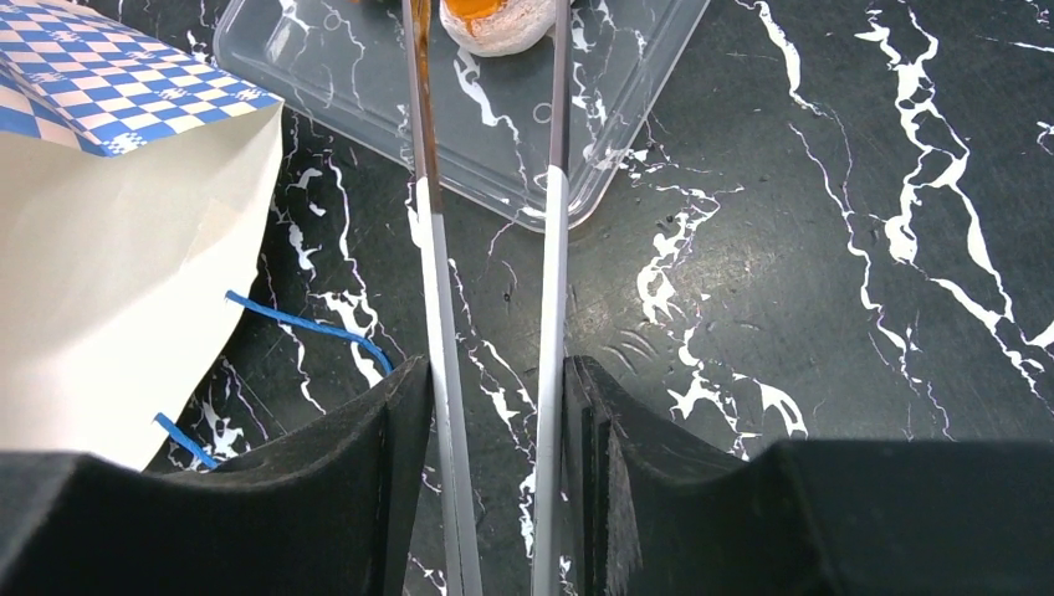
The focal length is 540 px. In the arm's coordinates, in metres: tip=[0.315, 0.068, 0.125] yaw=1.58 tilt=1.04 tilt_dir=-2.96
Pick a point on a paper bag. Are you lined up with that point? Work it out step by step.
Paper bag: at (137, 284)
Spot straight below the gripper: (571, 370)
Gap right in the picture ≈ -0.261 m
Gap up in the picture ≈ 0.051 m
Picture right, in the arm's axes = (cos(yaw), sin(yaw)) = (cos(1.58), sin(1.58)) = (-0.009, 1.000)
Picture up, in the arm's axes = (-sin(yaw), cos(yaw)) = (-1.000, -0.009)
Move = gap right × picture right + gap up × picture up = -0.261 × (-0.009, 1.000) + 0.051 × (-1.000, -0.009) = (-0.049, -0.261) m
Goal = tip + move = (0.315, 0.068) + (-0.049, -0.261) = (0.266, -0.193) m
Length of the move = √((-0.049)² + (-0.261)²) = 0.266 m
Lined up (within 0.02 m)? 0.266 ≥ 0.02, so no
